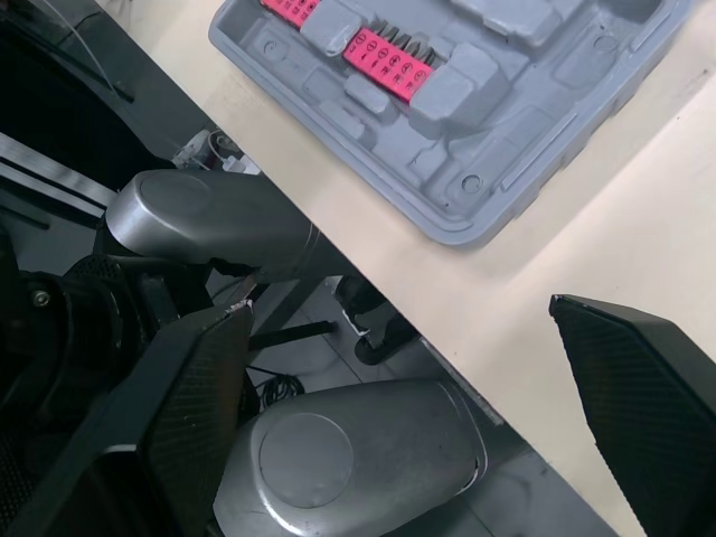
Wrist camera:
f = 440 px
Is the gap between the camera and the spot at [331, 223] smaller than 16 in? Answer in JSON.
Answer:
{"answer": true}
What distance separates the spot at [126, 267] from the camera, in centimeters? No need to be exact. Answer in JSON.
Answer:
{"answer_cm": 27}
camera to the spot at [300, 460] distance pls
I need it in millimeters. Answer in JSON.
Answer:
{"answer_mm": 244}
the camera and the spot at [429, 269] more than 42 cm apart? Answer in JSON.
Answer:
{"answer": false}
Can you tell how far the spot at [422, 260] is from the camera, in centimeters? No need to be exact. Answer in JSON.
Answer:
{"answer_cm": 19}
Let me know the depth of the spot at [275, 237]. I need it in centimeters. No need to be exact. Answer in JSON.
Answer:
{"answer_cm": 40}
